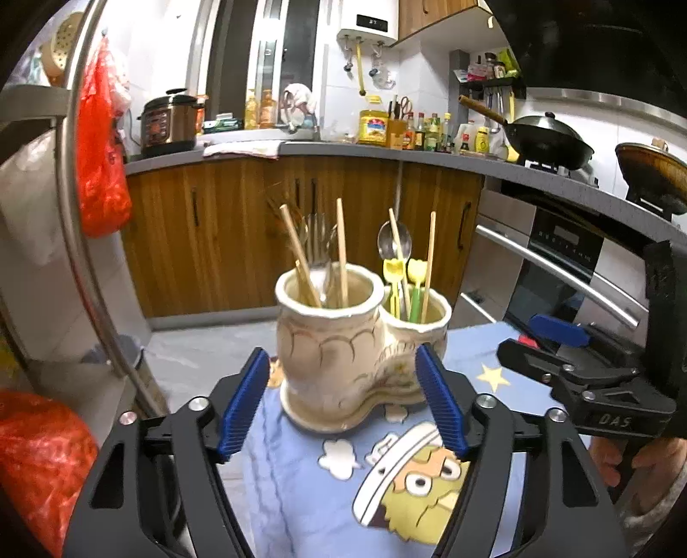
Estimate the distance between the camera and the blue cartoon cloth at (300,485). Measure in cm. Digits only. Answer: 18.5
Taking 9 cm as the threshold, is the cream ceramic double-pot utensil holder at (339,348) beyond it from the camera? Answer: Yes
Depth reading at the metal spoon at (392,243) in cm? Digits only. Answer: 28.1
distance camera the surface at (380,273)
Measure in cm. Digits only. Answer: 127.0
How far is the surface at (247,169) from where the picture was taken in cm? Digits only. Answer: 86.4
